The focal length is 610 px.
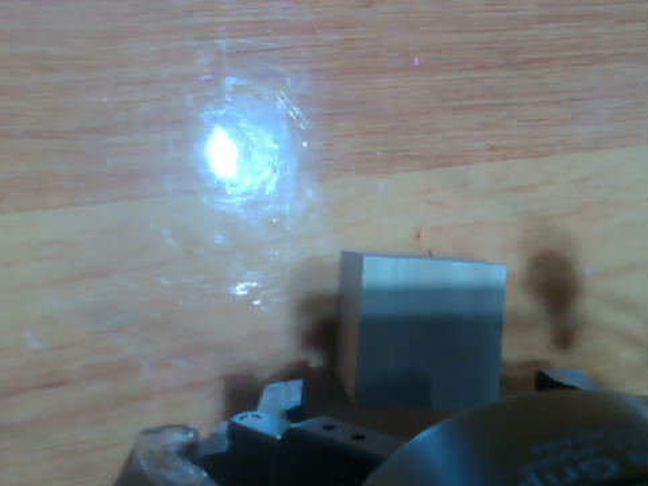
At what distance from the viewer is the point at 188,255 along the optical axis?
0.964 feet

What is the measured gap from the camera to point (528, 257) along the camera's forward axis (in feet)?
1.014

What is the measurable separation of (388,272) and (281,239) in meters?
0.072

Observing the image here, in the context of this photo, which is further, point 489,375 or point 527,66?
point 527,66

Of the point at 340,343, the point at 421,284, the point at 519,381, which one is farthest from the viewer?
the point at 519,381

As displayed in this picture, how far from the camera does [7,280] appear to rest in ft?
0.940

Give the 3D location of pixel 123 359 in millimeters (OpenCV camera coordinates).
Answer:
(-96, 56, 292)

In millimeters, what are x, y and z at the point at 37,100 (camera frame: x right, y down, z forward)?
(-135, -67, 286)

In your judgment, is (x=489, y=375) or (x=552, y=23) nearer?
(x=489, y=375)

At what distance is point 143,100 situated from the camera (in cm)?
29.0

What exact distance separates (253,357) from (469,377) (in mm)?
106

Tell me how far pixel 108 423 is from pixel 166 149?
0.135 m

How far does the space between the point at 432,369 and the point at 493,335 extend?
28 mm

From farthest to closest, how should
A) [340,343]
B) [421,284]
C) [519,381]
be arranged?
[519,381] > [340,343] > [421,284]

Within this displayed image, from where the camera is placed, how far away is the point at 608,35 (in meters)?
0.309

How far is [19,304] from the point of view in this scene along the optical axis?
287mm

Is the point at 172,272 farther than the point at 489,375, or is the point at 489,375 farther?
the point at 172,272

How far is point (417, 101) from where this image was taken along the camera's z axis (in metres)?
0.302

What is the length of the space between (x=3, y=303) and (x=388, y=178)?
193mm

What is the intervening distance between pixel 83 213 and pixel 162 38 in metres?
0.092

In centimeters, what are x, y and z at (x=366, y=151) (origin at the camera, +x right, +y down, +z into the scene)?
(2.1, -4.5, 30.0)

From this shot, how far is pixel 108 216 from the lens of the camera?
11.42 inches

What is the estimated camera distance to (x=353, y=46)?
299 millimetres
